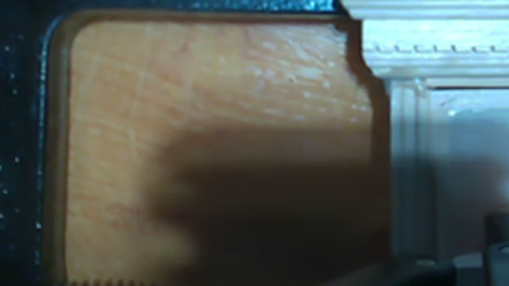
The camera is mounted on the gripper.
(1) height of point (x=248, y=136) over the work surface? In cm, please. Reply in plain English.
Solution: Its height is 0.0 centimeters.
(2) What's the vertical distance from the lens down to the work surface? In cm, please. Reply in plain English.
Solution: It's 23.3 centimeters up.
